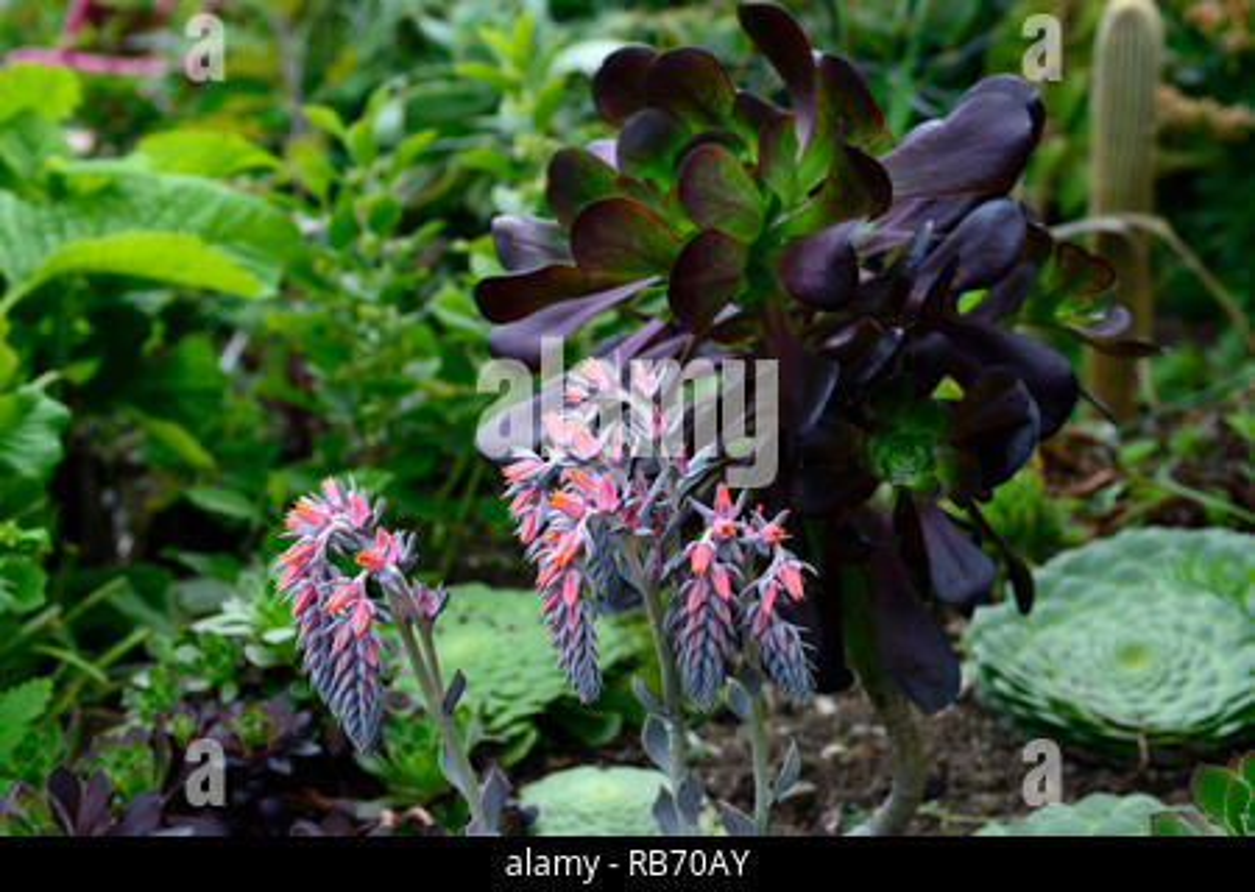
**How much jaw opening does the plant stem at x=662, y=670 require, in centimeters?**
0.7

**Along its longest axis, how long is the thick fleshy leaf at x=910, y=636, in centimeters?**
9.8

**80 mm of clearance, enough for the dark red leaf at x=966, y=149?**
yes

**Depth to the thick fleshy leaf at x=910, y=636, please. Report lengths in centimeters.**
112.8

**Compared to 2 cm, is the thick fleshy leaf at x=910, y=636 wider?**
yes

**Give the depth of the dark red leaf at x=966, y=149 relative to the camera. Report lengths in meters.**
1.074

